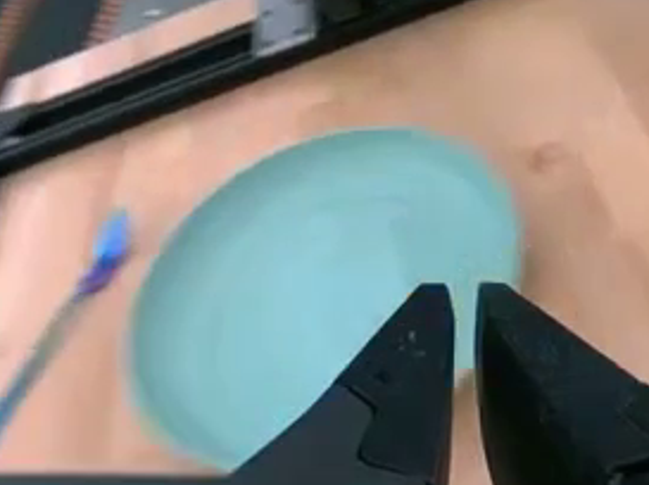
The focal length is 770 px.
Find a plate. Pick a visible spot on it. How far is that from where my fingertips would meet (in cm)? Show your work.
Where the fingertips would meet: pixel (465, 329), depth ≈ 11.0 cm
Plate: pixel (319, 284), depth ≈ 48.8 cm
Forward = object depth − fingertip depth = 48.8 − 11.0 = 37.8 cm
Right of the fingertips ≈ -5.7 cm
Down from the fingertips ≈ 3.7 cm
Straight-line distance = √(forward² + right² + down²) = √(37.8² + (-5.7)² + 3.7²) = 38.4 cm
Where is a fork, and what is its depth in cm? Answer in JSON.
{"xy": [105, 257], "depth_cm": 57.0}
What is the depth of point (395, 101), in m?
0.60
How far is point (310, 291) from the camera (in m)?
0.49
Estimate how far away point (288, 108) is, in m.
0.64
